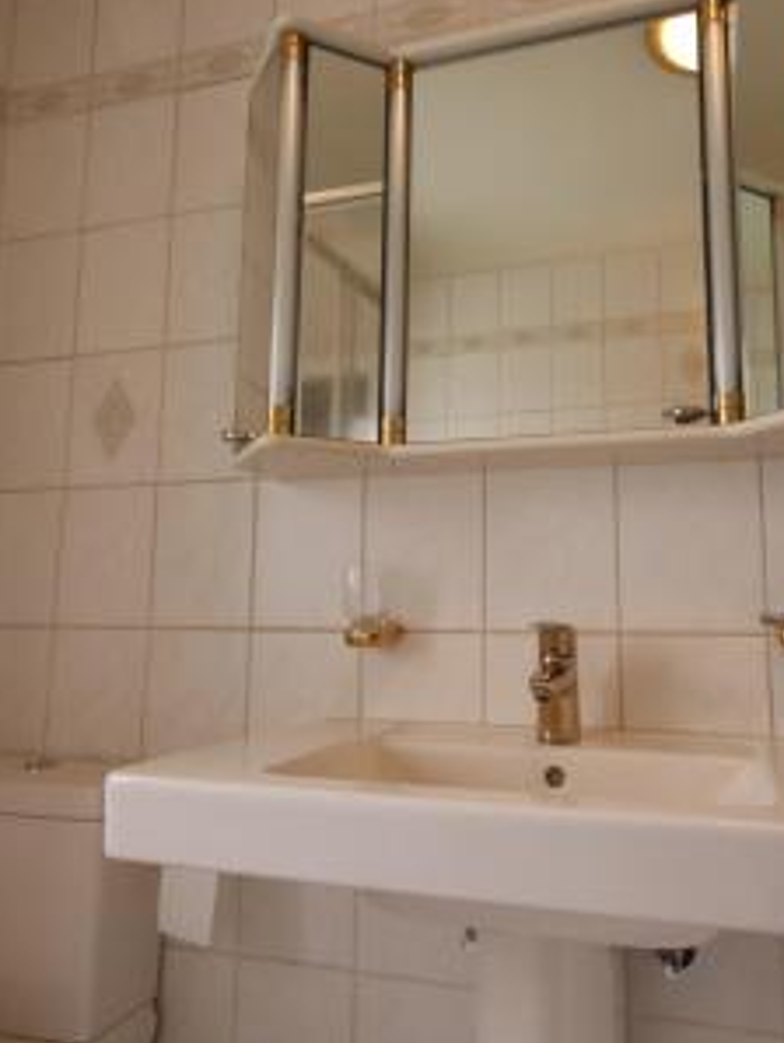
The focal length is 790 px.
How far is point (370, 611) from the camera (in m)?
1.19
